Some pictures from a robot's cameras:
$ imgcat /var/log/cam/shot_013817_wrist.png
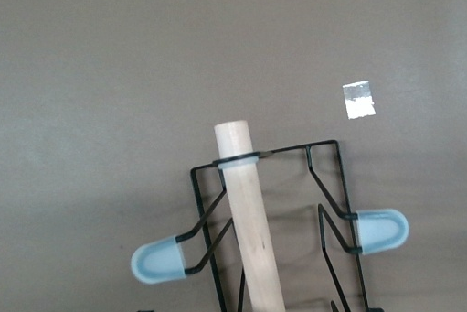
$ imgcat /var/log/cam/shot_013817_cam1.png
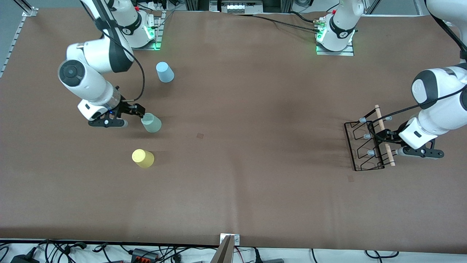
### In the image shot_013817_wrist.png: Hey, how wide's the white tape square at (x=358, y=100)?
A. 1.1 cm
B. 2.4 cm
B

